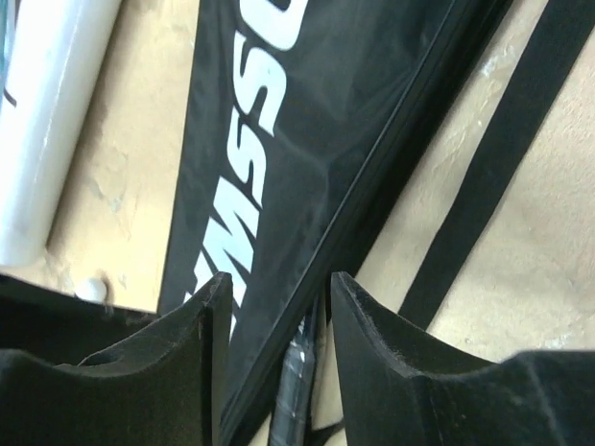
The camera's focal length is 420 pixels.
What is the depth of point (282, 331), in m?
0.236
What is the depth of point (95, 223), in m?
0.401
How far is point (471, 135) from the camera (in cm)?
19.0
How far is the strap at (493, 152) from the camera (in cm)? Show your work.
Actual size ≈ 1.9 cm
Endpoints: (479, 145), (519, 166)
Size in the image = √((519 - 479)² + (166 - 145)²) = 45 px
Distance from the camera = focal length · actual size / size in the image = 420 · 1.9 / 45 = 17.7 cm
